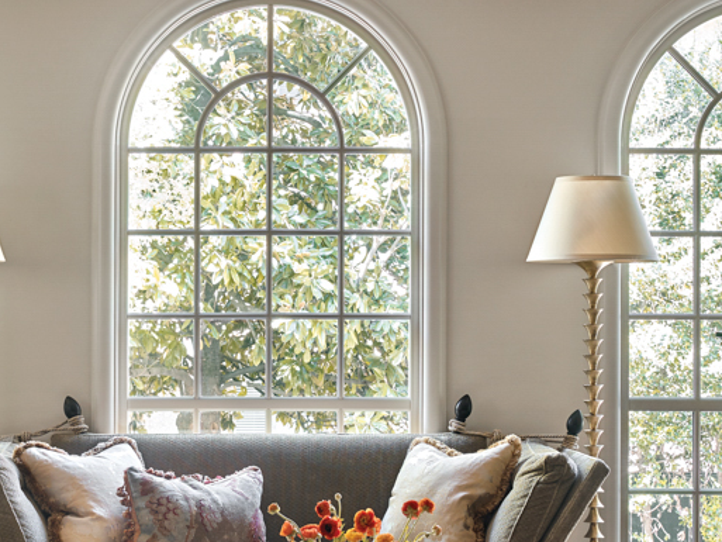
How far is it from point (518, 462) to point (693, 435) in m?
1.10

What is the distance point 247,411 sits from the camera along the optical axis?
4.85 metres

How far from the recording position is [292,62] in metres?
4.98

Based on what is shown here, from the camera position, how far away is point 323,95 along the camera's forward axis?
16.3 ft

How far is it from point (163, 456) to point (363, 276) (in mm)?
1127

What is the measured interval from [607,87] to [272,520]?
87.4 inches

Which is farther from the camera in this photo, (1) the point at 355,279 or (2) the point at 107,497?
(1) the point at 355,279

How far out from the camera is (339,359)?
193 inches

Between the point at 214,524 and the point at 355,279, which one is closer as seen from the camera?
the point at 214,524

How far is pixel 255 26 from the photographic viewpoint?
16.3ft

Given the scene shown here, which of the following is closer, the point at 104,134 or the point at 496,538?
the point at 496,538

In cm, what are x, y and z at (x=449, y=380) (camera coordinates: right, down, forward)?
(36, 45, 482)

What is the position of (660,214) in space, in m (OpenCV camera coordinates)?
(1.23, -0.22, 5.04)

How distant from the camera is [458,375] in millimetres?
4827

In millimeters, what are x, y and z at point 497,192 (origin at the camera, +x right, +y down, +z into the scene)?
(549, -314, 4899)

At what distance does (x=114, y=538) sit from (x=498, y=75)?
2.42 metres

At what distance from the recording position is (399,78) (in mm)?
4972

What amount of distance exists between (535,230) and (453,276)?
15.1 inches

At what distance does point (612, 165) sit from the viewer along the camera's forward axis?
195 inches

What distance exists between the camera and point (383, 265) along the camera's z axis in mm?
4938

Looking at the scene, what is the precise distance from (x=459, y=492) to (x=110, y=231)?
1.78 metres
